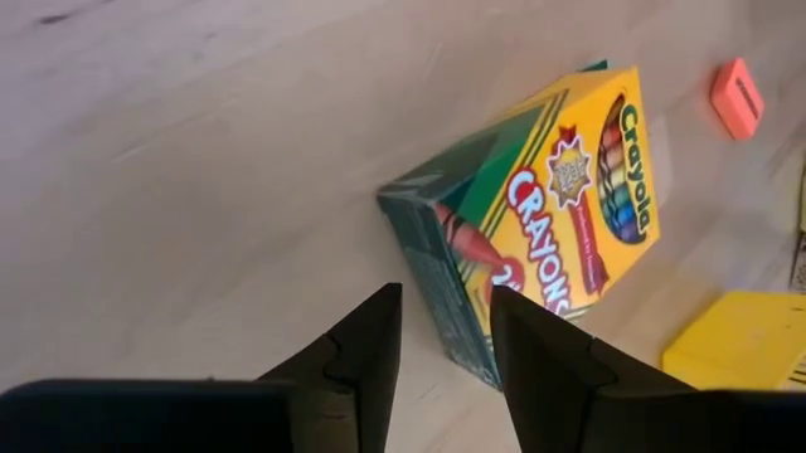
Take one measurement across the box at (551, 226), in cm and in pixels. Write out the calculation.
True size ≈ 7.5 cm
Opposite edges: (490, 126), (596, 300)
Apparent size = √((596 − 490)² + (300 − 126)²) = 204 px
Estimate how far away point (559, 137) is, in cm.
12.4
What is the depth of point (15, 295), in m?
0.08
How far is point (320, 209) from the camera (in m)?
0.12
